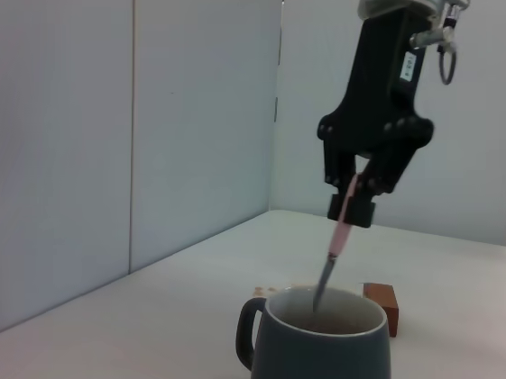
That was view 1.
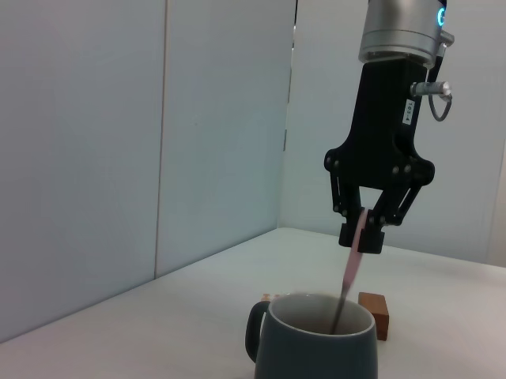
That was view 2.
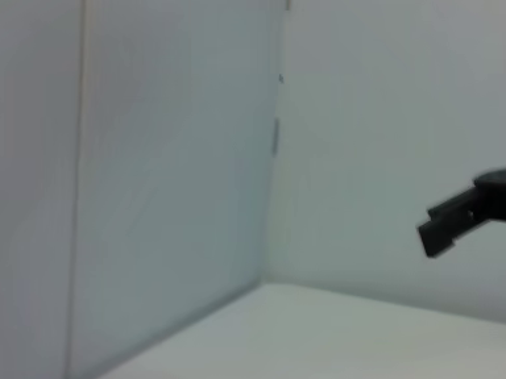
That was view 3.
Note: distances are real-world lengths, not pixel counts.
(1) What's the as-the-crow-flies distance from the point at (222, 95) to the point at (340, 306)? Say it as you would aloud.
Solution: Two hundred seventy-seven millimetres.
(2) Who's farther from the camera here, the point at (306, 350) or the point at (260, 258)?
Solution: The point at (260, 258).
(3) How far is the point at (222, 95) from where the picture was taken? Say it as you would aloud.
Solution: Seven hundred ninety-nine millimetres.
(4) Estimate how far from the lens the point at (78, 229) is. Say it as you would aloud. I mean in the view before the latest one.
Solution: Five hundred twenty-nine millimetres.
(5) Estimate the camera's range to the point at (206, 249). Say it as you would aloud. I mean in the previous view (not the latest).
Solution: Seven hundred sixty-one millimetres.
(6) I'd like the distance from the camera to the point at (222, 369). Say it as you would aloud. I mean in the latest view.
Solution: Six hundred ninety millimetres.
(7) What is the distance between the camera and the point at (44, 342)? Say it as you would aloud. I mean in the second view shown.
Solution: Four hundred seventy-two millimetres.
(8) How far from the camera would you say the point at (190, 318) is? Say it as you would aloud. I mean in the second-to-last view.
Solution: Five hundred forty-three millimetres.
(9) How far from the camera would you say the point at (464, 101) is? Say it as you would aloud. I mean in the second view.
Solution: Eight hundred thirty millimetres.
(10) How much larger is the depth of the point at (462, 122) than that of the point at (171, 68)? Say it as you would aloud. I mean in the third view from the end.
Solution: One hundred eighty-eight millimetres.
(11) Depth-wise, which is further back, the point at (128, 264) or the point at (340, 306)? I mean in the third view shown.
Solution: The point at (340, 306).
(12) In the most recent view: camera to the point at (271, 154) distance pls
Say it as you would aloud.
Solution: Nine hundred forty-two millimetres.
